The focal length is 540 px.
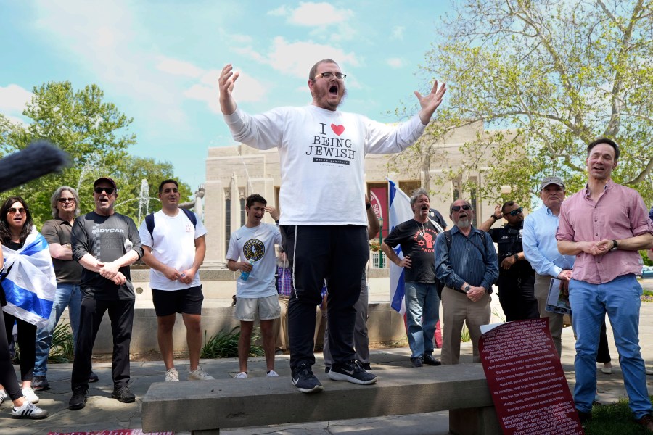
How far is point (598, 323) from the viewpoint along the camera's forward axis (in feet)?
14.2

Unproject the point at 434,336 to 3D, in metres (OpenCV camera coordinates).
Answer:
(1.49, 1.66, 7.46)

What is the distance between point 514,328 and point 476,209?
45.1 meters

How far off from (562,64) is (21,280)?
1821 centimetres

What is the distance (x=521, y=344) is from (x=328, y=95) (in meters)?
2.29

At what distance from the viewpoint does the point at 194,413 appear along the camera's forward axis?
3.16 m

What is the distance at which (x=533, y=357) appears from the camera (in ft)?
12.9

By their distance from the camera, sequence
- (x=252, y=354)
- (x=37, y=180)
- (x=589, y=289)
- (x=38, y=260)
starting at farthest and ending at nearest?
(x=252, y=354) → (x=38, y=260) → (x=589, y=289) → (x=37, y=180)

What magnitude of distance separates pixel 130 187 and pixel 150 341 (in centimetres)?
3318

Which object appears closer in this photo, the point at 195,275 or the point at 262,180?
the point at 195,275

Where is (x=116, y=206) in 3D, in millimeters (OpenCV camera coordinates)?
(-14446, -724, 36969)

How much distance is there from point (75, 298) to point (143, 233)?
127 centimetres

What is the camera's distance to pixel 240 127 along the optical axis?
340cm

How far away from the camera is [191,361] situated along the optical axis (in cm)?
571

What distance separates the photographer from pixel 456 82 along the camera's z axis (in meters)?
19.7

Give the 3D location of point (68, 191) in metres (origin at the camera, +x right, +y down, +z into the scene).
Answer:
(-2.92, -0.29, 6.09)

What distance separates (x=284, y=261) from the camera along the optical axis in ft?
24.5

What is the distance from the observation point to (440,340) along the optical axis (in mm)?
8094

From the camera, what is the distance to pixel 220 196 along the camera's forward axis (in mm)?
53188

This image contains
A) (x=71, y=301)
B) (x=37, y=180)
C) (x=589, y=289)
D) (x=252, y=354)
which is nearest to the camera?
(x=37, y=180)

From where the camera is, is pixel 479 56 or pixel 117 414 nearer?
pixel 117 414

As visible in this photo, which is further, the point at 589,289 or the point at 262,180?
the point at 262,180

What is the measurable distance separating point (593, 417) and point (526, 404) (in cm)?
99
